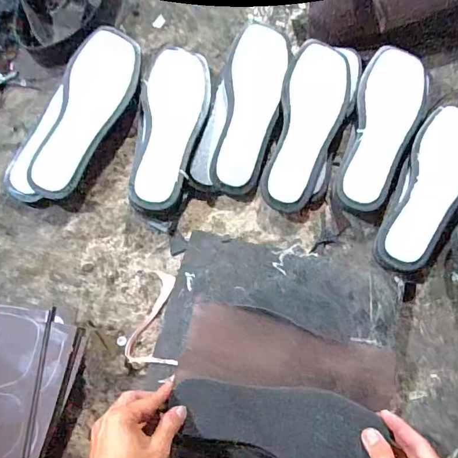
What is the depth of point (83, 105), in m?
0.543
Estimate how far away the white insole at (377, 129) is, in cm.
56.9
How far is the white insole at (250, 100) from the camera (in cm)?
56.8
